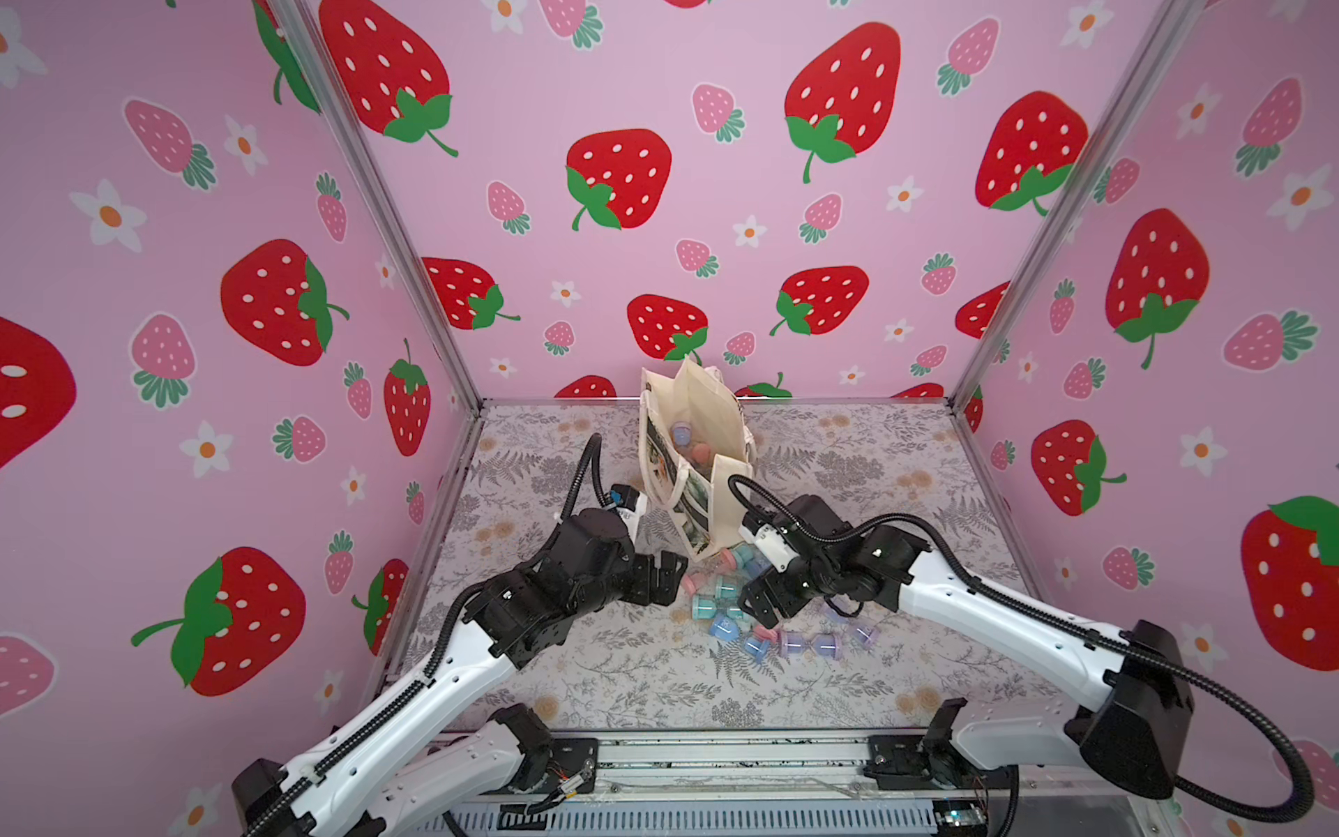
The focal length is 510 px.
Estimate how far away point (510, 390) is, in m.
1.250
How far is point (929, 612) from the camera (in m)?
0.510
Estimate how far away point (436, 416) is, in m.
1.087
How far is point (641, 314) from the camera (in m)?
1.094
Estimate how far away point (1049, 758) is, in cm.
53.1
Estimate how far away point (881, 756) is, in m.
0.755
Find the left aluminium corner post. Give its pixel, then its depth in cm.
(356, 141), 79.9 cm
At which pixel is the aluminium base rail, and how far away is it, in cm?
(882, 781), 73.5 cm
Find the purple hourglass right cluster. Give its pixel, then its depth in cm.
(875, 640), 85.8 cm
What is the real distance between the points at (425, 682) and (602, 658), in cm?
45.0
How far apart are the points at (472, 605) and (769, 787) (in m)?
0.537
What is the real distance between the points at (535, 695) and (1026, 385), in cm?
108.6
